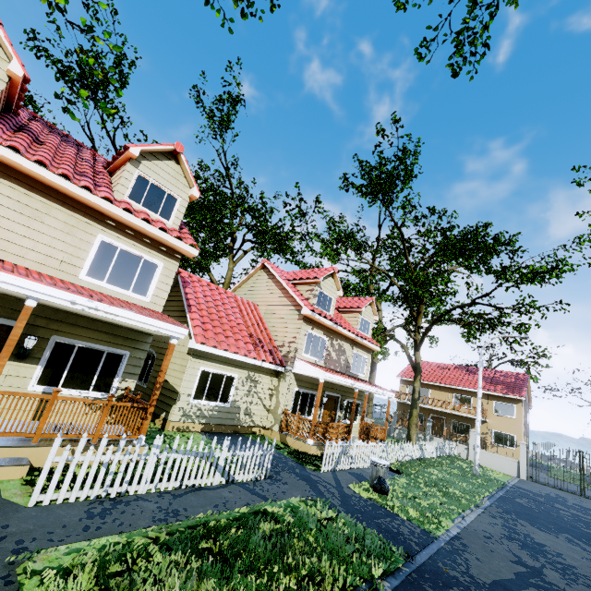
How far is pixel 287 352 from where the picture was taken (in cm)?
1518

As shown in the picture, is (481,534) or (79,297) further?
(481,534)

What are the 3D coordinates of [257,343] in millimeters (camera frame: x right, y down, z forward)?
(-1857, 2305, 14320)

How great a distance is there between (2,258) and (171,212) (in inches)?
181

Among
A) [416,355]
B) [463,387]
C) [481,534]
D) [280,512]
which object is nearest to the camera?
[280,512]

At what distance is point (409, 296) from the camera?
2956 cm

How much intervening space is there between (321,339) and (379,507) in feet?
29.1

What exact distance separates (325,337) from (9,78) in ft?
49.2

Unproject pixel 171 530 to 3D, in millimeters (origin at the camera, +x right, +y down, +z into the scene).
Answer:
(-2118, 4008, 5039)

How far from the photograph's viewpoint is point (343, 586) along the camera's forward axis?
4691 mm

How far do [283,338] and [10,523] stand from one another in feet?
39.4

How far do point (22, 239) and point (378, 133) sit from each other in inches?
705

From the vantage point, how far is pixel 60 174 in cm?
758

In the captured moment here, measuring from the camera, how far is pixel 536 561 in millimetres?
7539

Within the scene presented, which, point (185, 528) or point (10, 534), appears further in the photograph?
point (185, 528)

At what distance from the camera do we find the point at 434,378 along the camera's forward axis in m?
37.2

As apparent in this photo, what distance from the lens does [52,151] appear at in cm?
816

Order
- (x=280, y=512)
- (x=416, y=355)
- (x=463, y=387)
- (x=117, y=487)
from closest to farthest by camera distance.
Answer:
(x=117, y=487) → (x=280, y=512) → (x=416, y=355) → (x=463, y=387)

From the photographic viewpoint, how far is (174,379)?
11711 mm

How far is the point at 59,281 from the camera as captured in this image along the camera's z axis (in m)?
7.38

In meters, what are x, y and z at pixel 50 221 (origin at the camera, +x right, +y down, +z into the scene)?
(-6.38, -1.94, 7.70)

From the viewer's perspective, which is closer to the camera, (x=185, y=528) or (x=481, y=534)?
(x=185, y=528)

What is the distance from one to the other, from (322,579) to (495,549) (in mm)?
5886
